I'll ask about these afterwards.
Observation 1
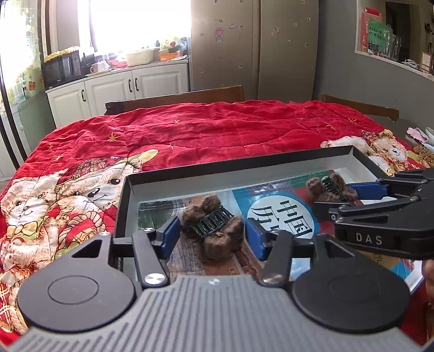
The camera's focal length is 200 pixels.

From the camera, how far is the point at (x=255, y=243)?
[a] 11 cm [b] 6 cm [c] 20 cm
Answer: a
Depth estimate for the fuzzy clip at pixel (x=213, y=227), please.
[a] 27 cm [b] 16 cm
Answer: b
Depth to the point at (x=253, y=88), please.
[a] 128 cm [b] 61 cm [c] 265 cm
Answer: a
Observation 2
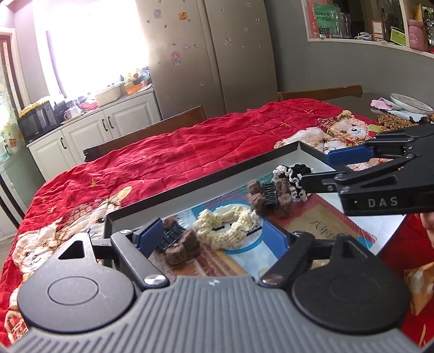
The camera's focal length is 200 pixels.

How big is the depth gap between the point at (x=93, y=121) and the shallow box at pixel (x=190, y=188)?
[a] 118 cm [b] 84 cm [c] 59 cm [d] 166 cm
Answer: a
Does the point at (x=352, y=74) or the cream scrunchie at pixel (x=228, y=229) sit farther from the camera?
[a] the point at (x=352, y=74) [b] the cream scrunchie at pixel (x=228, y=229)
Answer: a
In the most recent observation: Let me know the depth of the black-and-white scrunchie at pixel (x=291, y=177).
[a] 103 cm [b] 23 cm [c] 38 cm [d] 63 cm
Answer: b
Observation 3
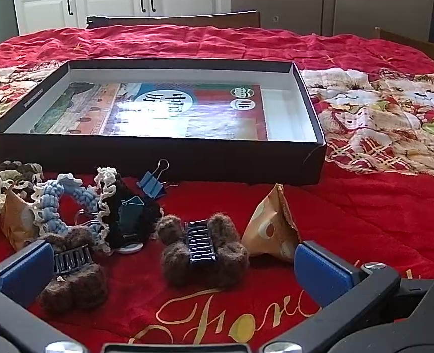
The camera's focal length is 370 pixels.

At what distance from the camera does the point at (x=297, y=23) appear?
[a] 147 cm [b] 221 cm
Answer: a
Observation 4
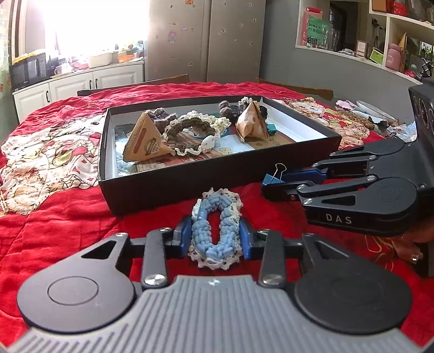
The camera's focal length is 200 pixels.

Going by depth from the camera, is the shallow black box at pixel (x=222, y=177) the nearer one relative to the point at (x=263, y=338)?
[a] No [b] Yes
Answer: a
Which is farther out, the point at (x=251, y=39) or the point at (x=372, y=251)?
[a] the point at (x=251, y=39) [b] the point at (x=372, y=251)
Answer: a
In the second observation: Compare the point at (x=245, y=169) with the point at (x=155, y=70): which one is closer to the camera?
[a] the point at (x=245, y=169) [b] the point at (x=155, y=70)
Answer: a
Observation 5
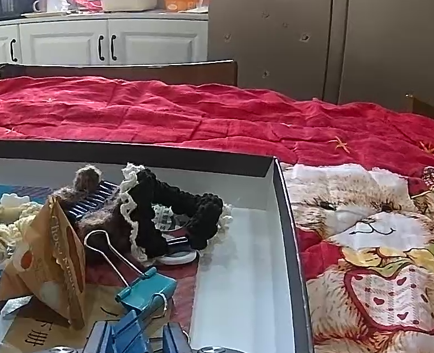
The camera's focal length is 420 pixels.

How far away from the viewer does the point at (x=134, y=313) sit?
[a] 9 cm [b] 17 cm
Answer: b
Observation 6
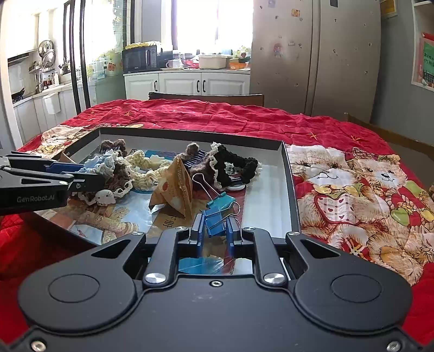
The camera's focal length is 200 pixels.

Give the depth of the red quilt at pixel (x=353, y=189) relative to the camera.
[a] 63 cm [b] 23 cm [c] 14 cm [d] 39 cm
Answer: b
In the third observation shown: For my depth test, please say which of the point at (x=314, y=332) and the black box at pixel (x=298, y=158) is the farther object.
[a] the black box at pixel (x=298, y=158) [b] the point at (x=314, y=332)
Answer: a
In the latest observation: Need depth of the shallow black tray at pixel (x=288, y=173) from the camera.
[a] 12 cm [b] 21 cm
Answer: b
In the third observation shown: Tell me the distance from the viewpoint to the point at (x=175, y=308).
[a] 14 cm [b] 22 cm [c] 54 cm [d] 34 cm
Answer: b
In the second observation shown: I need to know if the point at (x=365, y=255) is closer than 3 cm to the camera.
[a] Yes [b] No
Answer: b
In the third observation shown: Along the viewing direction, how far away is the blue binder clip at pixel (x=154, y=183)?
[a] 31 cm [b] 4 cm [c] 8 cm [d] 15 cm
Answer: a
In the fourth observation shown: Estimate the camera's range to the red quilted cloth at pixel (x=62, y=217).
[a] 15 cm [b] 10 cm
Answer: a
